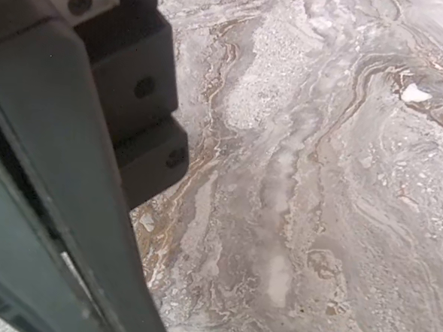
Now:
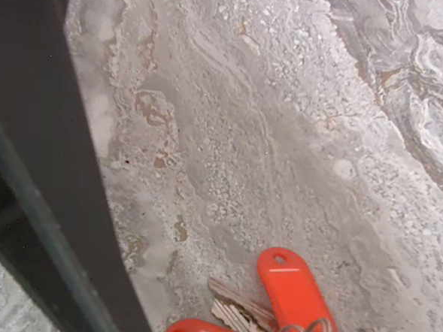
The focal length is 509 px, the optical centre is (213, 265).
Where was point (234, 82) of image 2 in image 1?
[396, 237]
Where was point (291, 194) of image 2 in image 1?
out of view
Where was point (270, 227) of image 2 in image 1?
out of view
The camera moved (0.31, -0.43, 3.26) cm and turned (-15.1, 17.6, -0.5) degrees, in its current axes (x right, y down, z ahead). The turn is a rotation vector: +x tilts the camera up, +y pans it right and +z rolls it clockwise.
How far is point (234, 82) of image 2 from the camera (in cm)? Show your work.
In image 1: (396, 237)
Lens distortion: small, but non-square pixels can throw off triangulation
Depth by eye ~ 25.1 cm
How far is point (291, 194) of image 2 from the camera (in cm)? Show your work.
In image 1: out of view, so can't triangulate
Depth by eye ~ 22.7 cm
